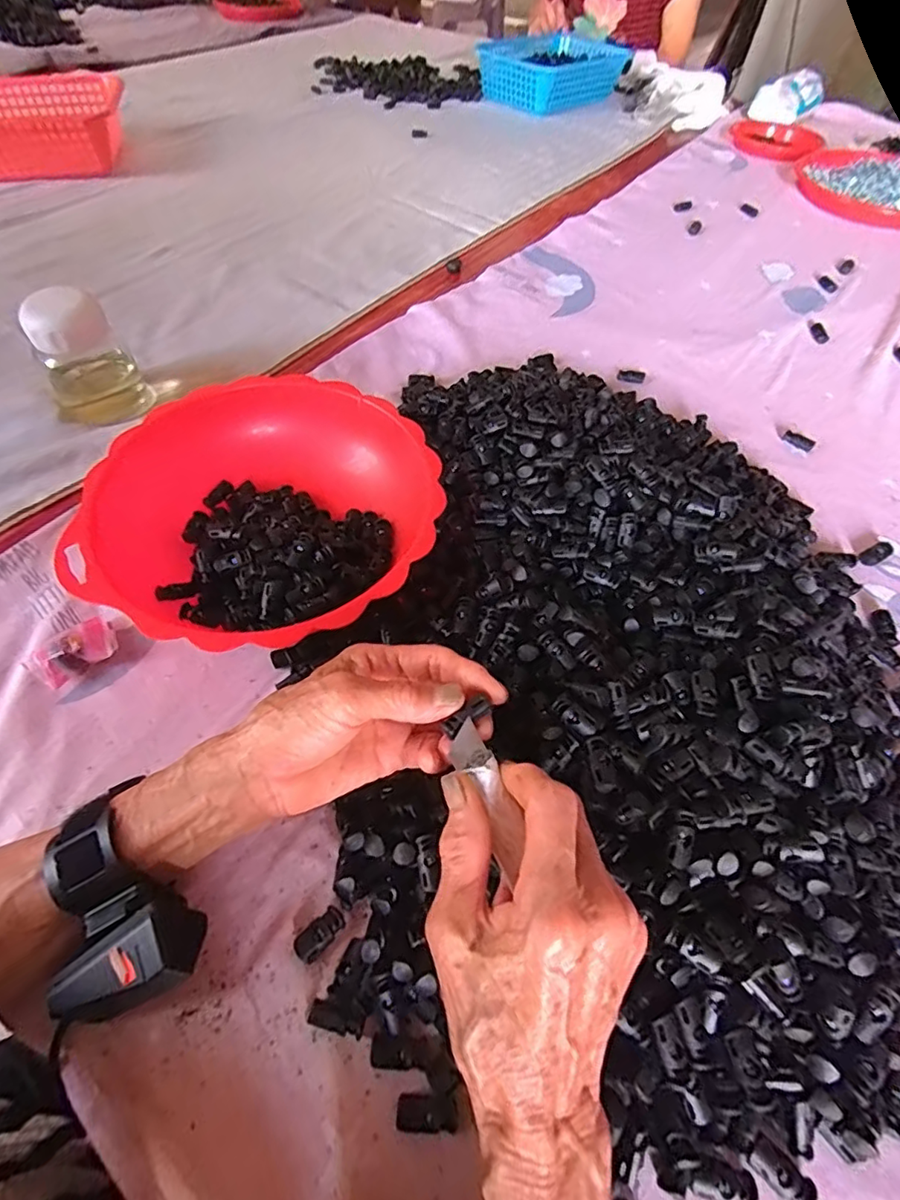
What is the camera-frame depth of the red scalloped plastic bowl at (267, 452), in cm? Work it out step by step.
Edges: (58, 539), (436, 536)
Actual size parallel to the image plane: about 28.2 cm
Size in pixels = sqrt((436 - 58)^2 + (539 - 536)^2) = 378 px
Focal length: about 560 px
Depth = focal length * actual size / size in pixels = 560 * 28.2 / 378 = 41.8 cm
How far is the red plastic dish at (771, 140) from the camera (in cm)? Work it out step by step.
Edges: (729, 136), (824, 146)
Actual size parallel to the image plane: about 17.9 cm
Size in pixels = sqrt((824 - 729)^2 + (146 - 136)^2) = 96 px
Depth = focal length * actual size / size in pixels = 560 * 17.9 / 96 = 104.4 cm
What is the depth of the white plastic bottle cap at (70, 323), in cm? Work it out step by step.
Edges: (19, 323), (109, 323)
Actual size parallel to the image plane: about 7.7 cm
Size in pixels = 109 - 19 = 90 px
Depth = focal length * actual size / size in pixels = 560 * 7.7 / 90 = 47.9 cm
